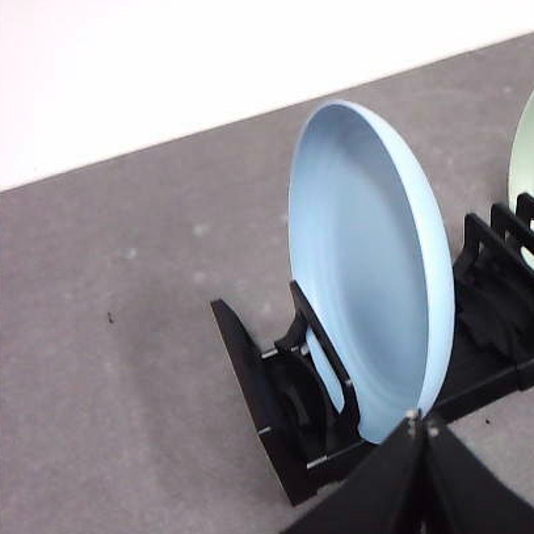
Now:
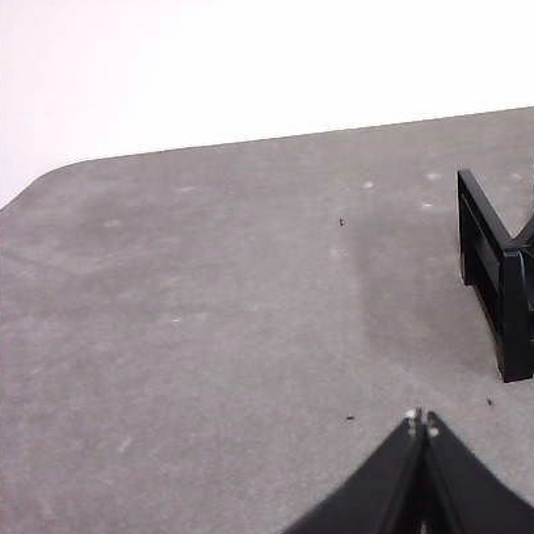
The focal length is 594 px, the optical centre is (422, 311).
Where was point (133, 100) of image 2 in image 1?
out of view
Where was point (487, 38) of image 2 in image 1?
[227, 42]
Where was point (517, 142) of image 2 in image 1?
[282, 164]
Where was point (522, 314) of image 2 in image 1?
[292, 459]
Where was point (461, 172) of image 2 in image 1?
[213, 301]
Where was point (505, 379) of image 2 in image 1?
[293, 503]
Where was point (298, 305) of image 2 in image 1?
[82, 451]
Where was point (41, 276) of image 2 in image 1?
out of view
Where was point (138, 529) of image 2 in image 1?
out of view
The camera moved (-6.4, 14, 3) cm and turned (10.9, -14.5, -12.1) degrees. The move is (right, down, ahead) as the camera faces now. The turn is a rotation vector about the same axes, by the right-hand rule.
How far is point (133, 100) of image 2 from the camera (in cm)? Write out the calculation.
Same point in image 1: out of view, so can't triangulate
Estimated depth ≈ 69.3 cm
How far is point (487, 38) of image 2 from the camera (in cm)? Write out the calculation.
Same point in image 1: (227, 42)
Lens distortion: small
With the camera's turn undone = (227, 42) rotated by (-10.9, 14.5, 12.1) degrees = (433, 160)
Disparity in y = 160 - 38 = 122 px
Pixels from centre = 160 - 311 = -151 px
Depth = (focal length × move down - pixels from centre × move ahead) / disparity = (594 × 14 - (-151) × 3) / 122 = (8316 - (-453)) / 122 = 8769 / 122 = 71.9 cm
